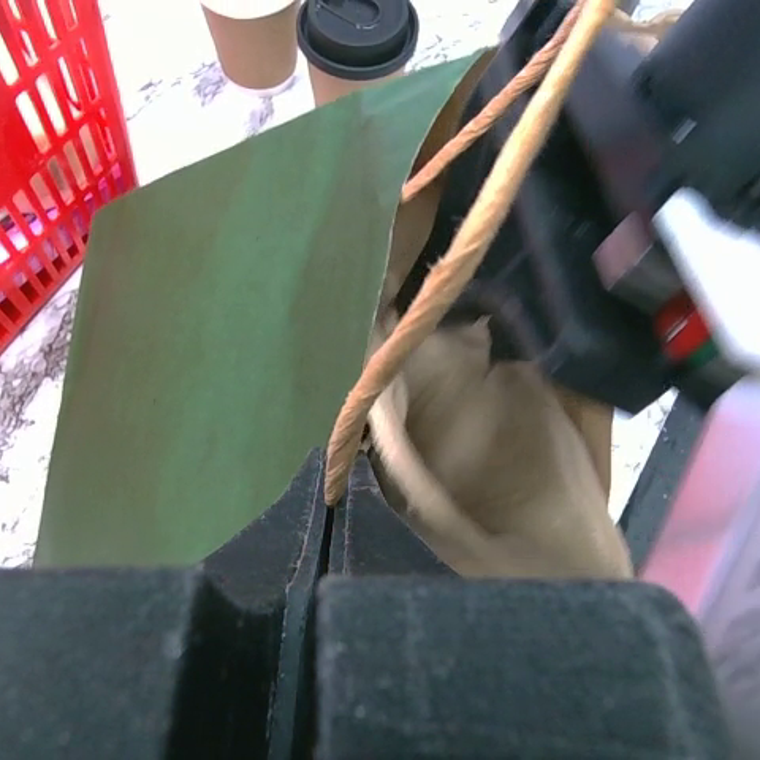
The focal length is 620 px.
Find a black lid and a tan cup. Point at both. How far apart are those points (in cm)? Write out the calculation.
Black lid: pixel (349, 38), depth ~ 42.5 cm
Tan cup: pixel (254, 32), depth ~ 46.7 cm
Offset across the image ~ 7.9 cm
Depth offset = 46.7 - 42.5 = 4.2 cm
Distance = sqrt(offset across the image**2 + depth offset**2) = sqrt(7.9**2 + 4.2**2) = 8.9 cm
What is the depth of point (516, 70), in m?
0.14
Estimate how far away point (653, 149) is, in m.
0.10
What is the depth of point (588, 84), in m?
0.11
